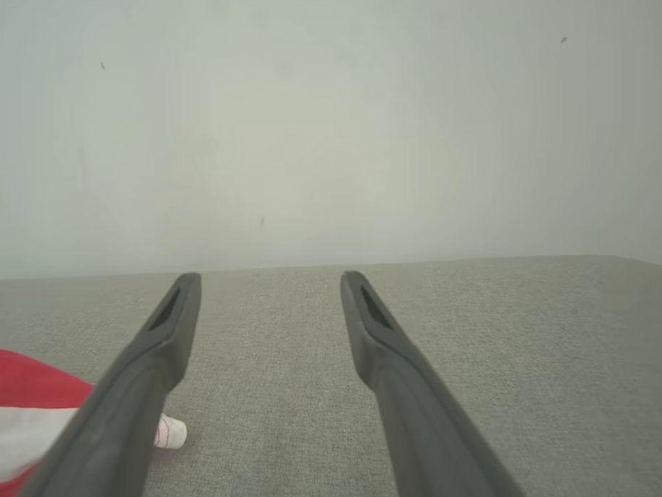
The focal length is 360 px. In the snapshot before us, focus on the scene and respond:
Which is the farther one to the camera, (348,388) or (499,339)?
(499,339)

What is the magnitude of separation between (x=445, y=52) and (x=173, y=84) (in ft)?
1.05

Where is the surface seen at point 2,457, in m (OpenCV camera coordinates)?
(-0.131, 0.085, 0.121)

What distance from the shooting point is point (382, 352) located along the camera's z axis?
0.267 feet

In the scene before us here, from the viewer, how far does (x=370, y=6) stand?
375mm

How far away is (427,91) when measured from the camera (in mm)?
415

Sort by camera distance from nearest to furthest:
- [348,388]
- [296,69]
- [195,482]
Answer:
[195,482]
[348,388]
[296,69]

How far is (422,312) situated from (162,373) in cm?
24.3

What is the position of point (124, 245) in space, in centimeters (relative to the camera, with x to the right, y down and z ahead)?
(-33.1, -0.3, 53.1)

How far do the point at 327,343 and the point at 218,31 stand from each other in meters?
0.36

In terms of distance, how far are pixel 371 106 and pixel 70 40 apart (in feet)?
1.26

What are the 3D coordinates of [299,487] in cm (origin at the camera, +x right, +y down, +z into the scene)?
(-1.5, 11.9, 17.4)

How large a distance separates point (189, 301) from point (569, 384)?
23.7 centimetres

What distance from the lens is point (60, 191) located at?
489mm

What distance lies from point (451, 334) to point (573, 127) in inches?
12.52

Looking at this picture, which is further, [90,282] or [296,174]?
[296,174]

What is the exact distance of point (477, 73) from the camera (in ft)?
1.33

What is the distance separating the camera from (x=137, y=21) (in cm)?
38.1

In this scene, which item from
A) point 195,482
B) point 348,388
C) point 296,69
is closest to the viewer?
point 195,482

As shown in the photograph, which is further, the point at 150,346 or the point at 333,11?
the point at 333,11

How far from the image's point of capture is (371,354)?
8.4 centimetres

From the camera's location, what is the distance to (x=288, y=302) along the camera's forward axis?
30.6cm

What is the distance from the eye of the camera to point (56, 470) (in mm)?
47
